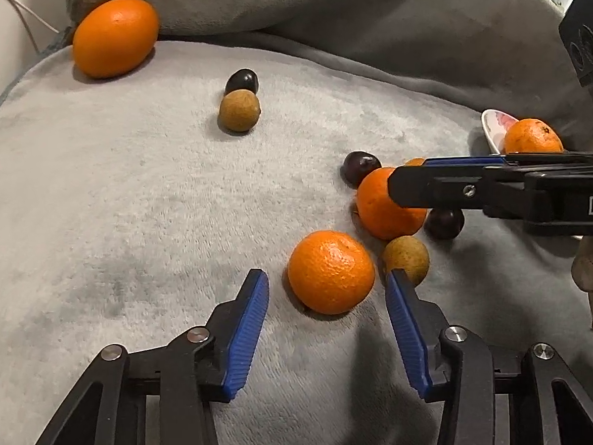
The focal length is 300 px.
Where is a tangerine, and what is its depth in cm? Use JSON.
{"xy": [332, 271], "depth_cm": 11.5}
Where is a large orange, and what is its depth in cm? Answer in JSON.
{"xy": [114, 37], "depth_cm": 15.6}
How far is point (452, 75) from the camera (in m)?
0.326
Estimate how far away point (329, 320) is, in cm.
12.7
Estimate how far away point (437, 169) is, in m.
0.124
